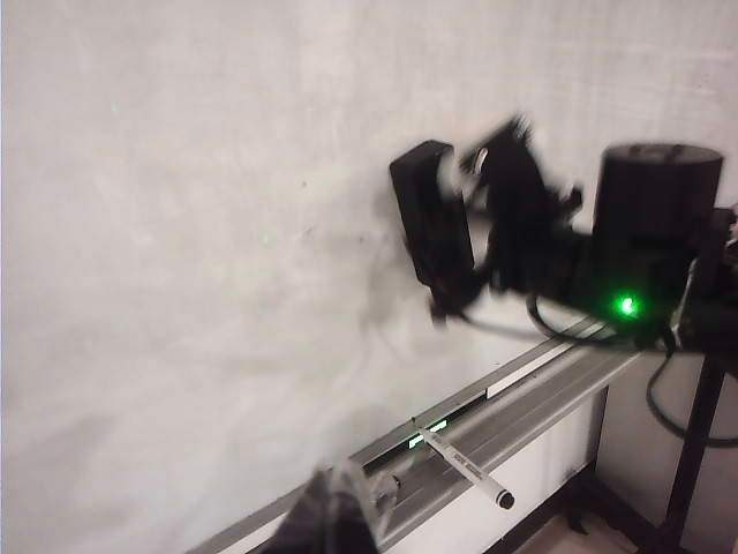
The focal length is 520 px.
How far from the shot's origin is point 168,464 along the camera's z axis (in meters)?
0.379

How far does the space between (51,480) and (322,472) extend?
0.226m

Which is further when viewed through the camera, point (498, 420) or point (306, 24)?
point (498, 420)

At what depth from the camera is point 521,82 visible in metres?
0.453

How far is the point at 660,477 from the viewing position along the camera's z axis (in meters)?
1.333

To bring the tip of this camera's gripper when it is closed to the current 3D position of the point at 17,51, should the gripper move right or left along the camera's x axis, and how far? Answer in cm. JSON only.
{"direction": "left", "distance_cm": 15.3}

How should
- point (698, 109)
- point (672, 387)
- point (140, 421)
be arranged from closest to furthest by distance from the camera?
point (140, 421) → point (698, 109) → point (672, 387)

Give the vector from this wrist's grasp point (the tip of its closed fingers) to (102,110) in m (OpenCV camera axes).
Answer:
(-0.131, -0.123, 0.172)

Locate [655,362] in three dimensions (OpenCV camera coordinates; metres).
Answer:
(0.655, 0.200, 1.246)

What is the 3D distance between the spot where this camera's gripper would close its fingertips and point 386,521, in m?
0.431

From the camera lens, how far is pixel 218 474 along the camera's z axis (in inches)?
16.21

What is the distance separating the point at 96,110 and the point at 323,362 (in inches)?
9.79

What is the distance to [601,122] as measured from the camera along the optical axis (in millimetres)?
548

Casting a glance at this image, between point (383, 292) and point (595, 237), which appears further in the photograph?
point (383, 292)

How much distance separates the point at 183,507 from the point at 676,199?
394 millimetres

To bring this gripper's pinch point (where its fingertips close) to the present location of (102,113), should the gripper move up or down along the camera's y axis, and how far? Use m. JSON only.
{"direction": "up", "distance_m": 0.122}

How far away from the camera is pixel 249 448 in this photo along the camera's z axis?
421 mm

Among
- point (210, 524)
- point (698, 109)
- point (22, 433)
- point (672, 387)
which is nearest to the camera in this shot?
point (22, 433)

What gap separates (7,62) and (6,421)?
0.638 feet

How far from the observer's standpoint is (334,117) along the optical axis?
1.160 feet

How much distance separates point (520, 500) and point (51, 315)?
1.431 m

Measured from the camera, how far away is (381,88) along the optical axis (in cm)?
36.8

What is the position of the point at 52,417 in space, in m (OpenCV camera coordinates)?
(-0.194, 0.083, 0.313)

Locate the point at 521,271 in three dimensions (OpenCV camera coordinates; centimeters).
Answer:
(9.9, -0.5, 36.3)

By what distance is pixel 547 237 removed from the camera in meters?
0.359

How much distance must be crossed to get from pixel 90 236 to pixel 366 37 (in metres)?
0.210

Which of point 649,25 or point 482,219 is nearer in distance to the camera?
point 482,219
